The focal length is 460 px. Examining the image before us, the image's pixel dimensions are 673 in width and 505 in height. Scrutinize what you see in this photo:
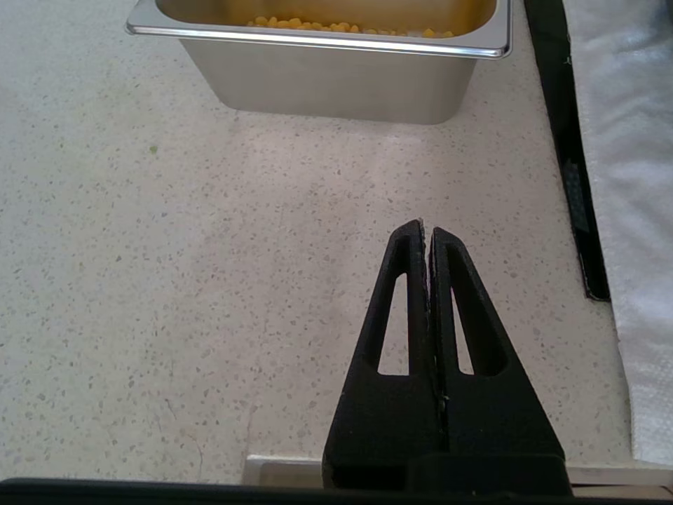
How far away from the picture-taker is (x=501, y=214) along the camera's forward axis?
1.014 feet

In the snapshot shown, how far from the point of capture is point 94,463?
0.262 meters

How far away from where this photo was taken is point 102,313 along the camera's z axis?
307 mm

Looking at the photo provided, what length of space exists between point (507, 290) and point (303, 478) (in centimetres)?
16.4

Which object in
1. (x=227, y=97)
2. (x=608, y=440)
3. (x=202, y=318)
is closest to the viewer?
(x=608, y=440)

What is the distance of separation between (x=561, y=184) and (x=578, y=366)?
133mm

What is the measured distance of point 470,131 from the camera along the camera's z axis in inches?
13.73

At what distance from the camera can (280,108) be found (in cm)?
36.9

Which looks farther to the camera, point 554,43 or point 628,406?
point 554,43

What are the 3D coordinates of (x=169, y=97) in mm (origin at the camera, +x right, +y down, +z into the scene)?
(-141, -132, 400)

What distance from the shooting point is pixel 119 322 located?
11.89 inches

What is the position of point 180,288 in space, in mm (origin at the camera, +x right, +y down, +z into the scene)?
(-102, 24, 308)

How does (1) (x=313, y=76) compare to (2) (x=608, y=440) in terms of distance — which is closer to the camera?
(2) (x=608, y=440)

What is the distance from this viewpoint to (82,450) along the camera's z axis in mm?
267

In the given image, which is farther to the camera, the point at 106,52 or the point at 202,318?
the point at 106,52

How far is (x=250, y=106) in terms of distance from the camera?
37.5 cm

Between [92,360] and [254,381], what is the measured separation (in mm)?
104

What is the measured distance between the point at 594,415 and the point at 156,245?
298mm

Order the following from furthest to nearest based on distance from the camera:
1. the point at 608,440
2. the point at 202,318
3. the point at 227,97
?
1. the point at 227,97
2. the point at 202,318
3. the point at 608,440

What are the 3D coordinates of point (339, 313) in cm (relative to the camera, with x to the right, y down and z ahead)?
(0.3, 3.8, 28.7)

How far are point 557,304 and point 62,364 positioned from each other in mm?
310

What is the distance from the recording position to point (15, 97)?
0.419 m

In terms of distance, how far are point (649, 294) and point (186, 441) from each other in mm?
291
